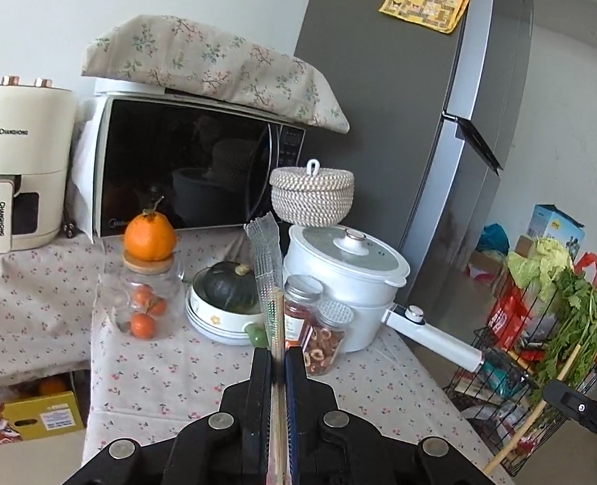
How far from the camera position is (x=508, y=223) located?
8.673 ft

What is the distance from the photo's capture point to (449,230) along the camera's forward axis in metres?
0.861

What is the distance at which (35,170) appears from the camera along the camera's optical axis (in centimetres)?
39.7

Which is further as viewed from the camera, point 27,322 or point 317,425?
point 27,322

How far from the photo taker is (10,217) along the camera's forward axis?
34.3cm

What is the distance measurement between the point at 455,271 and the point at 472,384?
74.6 cm

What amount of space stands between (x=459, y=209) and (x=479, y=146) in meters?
0.201

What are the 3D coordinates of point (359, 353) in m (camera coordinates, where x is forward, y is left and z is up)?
(0.601, -0.123, -0.216)

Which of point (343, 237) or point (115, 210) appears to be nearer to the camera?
point (115, 210)

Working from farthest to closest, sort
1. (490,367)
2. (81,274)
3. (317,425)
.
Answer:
(490,367) → (81,274) → (317,425)

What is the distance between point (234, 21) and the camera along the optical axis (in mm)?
789

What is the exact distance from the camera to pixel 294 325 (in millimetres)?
480

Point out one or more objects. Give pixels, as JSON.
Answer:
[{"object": "clear mesh-printed sleeve", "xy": [271, 278]}]

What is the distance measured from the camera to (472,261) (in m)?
2.595

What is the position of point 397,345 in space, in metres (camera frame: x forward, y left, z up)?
(0.659, -0.220, -0.222)

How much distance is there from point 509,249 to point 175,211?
2882mm

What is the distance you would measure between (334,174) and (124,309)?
434 mm

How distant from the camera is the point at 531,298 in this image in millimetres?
507
